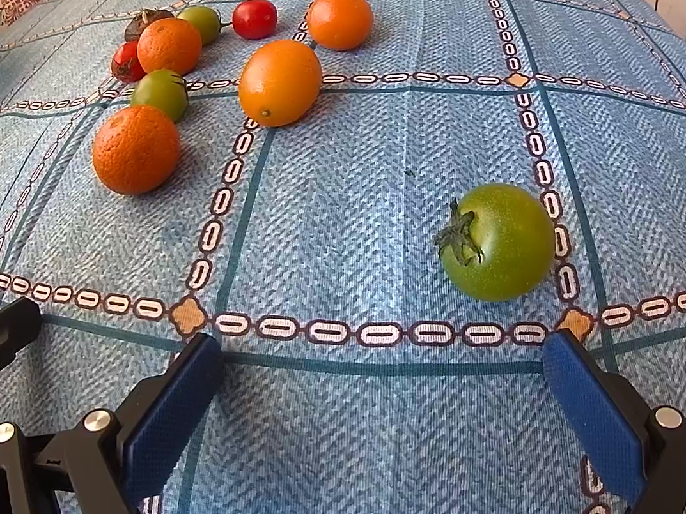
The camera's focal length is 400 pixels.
(1) Starting your eye at the green fruit @ (163,89) in the image and moving it to the smooth orange fruit @ (281,78), does your gaze move right or left?
Solution: Right
(2) Rotate the picture so its left edge becomes the top. Is the green tomato @ (498,244) now above or below the smooth orange fruit @ (281,78)?
Solution: Below
(3) With only the camera's flash as light, would the dark wrinkled fruit @ (146,17) receive less flash light than the green tomato @ (498,244)?
Solution: Yes
(4) If objects are stored in an array ordered by image column, with index 0 at the left, which gets the last index: the dark wrinkled fruit @ (146,17) or the green tomato @ (498,244)?
Solution: The green tomato
